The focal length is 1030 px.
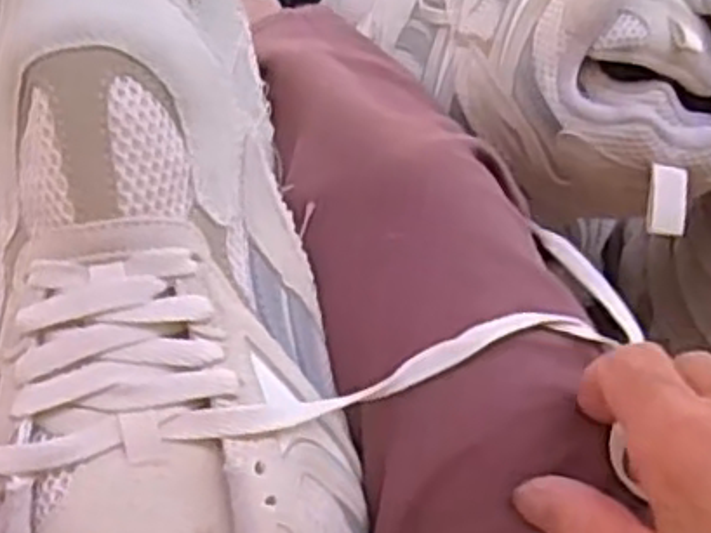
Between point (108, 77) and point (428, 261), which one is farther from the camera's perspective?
point (428, 261)

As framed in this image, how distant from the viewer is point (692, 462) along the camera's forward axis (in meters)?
0.277

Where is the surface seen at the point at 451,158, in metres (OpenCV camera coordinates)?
(0.034, -0.038, 0.371)

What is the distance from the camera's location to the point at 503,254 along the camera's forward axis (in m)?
0.360

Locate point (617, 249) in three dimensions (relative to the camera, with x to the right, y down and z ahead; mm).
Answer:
(177, -12, 712)

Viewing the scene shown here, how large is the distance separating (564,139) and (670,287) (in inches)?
8.23

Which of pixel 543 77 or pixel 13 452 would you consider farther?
pixel 543 77

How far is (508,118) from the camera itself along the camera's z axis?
0.483 m

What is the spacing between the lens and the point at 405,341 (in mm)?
332

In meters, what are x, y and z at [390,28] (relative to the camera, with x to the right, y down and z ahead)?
(0.019, -0.135, 0.588)

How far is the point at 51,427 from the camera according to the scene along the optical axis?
11.31 inches

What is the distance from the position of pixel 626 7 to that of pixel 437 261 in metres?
0.180

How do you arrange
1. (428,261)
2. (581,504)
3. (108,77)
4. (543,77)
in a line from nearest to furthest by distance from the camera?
(108,77)
(581,504)
(428,261)
(543,77)

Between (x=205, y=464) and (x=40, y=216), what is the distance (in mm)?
87

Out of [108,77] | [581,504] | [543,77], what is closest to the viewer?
[108,77]

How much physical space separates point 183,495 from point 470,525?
98 mm

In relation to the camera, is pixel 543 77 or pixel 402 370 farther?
pixel 543 77

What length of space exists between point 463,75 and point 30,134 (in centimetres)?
26.8

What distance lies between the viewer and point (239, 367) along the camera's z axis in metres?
0.299

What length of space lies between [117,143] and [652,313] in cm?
45.5

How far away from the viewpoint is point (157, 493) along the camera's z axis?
285 mm

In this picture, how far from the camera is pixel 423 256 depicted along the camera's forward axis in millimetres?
348

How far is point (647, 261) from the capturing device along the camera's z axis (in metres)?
0.659
